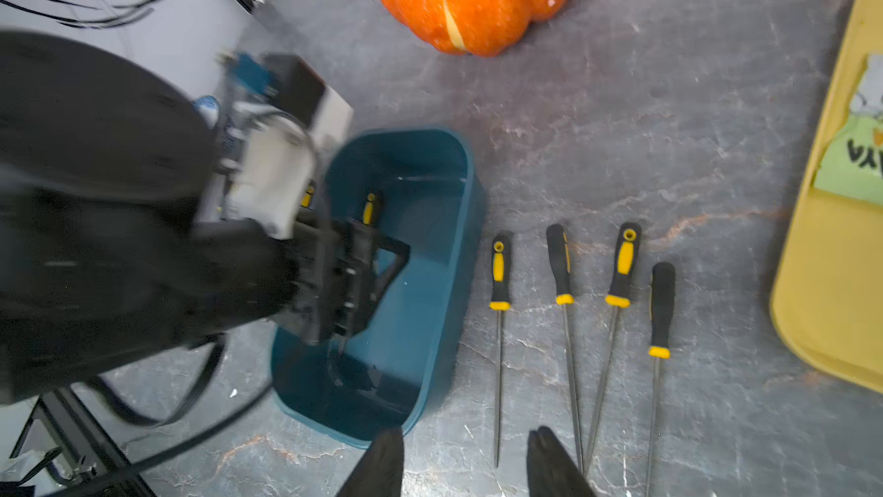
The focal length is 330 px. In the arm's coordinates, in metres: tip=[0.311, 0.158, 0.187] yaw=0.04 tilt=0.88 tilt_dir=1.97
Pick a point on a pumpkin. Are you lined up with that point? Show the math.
Pumpkin: at (468, 6)
Going straight down, the gripper lands at: (559, 406)
Error right in the picture ~ -0.037 m
Error up in the picture ~ 0.301 m
Picture right, in the arm's axes = (cos(yaw), sin(yaw)) = (cos(0.04), sin(0.04)) = (0.999, 0.040)
Picture up, in the arm's axes = (-sin(yaw), cos(yaw)) = (-0.040, 0.999)
Move = error right * picture right + error up * picture up = -0.037 * (0.999, 0.040) + 0.301 * (-0.040, 0.999) = (-0.049, 0.299) m
Target = tip + move = (0.311, 0.158) + (-0.049, 0.299) = (0.262, 0.457) m
Distance to move = sqrt((-0.049)**2 + 0.299**2) = 0.303 m
Lined up (within 0.02 m)? 0.303 >= 0.02, so no
